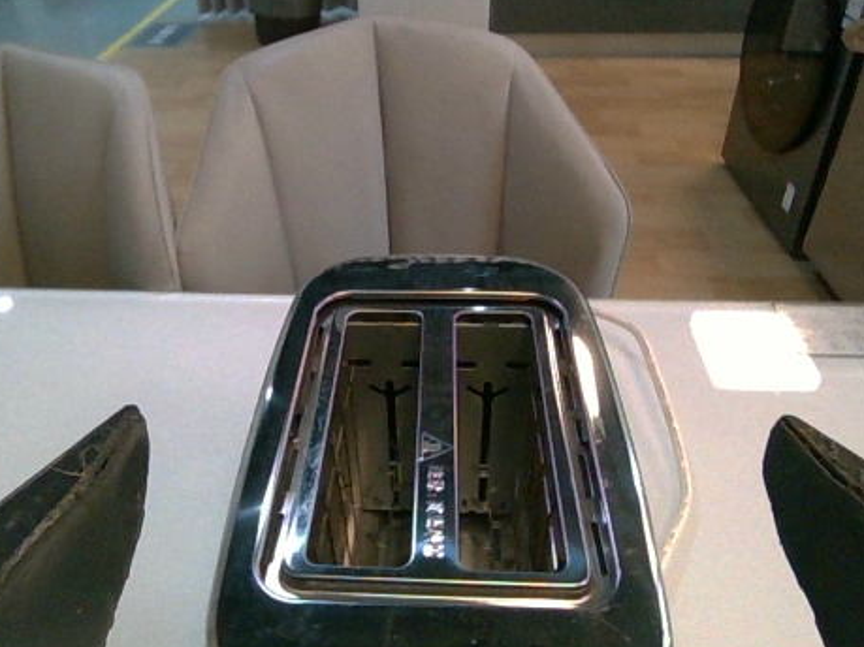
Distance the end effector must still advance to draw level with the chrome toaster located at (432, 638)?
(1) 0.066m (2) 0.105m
(1) 0.066m
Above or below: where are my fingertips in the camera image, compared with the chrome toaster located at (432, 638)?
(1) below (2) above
(2) above
